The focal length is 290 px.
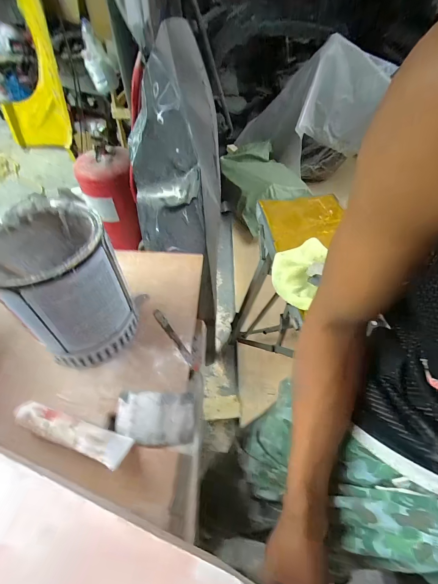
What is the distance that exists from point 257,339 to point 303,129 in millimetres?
1405

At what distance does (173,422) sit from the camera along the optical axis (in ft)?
1.392

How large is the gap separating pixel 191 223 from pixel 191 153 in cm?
27.0

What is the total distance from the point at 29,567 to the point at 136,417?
20.1 centimetres

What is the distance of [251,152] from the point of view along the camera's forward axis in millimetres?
1892

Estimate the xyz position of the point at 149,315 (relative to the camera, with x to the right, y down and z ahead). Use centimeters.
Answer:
(-13.2, 4.5, 55.7)

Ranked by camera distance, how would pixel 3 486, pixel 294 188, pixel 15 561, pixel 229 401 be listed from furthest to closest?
pixel 294 188 → pixel 229 401 → pixel 3 486 → pixel 15 561

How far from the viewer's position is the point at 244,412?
3.679ft

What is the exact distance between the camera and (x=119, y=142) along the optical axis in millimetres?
2500

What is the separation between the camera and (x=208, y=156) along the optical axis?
1.411 meters

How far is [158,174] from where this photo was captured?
91.3 centimetres

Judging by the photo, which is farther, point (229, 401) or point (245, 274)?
point (245, 274)

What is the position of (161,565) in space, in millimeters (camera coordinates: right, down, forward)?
(-44, 210, 225)

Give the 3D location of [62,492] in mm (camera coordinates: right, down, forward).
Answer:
(-137, 176, 256)

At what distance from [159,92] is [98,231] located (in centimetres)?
69.5

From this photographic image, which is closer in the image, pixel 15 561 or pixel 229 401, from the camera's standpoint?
pixel 15 561

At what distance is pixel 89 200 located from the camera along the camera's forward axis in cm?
144.3

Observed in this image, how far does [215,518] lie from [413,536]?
32.7 cm

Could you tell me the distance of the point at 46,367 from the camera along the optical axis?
1.570ft

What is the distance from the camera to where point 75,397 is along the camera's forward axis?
44.9 cm

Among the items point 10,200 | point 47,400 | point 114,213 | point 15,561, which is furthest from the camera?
point 10,200

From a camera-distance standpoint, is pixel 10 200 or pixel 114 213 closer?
pixel 114 213

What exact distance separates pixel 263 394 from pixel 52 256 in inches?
36.86
